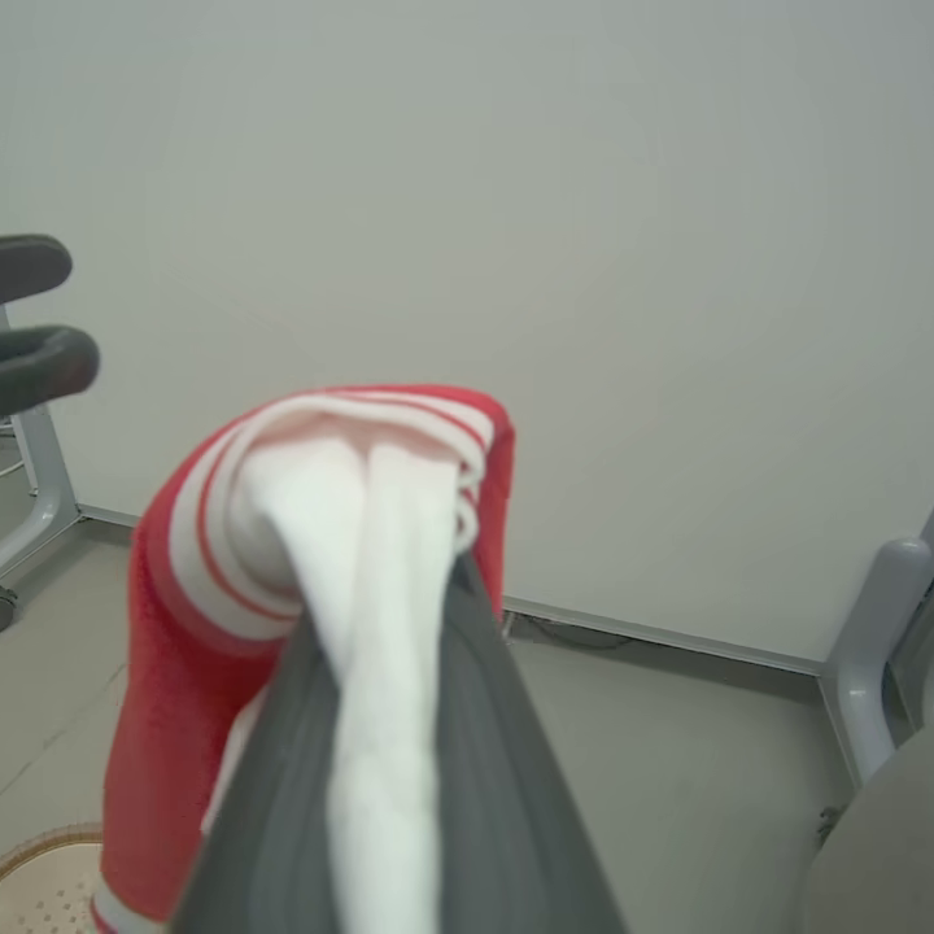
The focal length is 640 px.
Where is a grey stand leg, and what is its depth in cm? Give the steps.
Location: (902, 568)
Edges: (846, 762), (893, 541)
Apparent span = √((893 - 846)² + (762 - 541)²) = 226 px
Real span ≈ 20.6 cm
Distance = focal length · real span / apparent span = 640 · 20.6 / 226 = 58.3 cm
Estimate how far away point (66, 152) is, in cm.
61.1
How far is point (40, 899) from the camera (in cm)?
40.8
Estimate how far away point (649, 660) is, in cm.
73.8
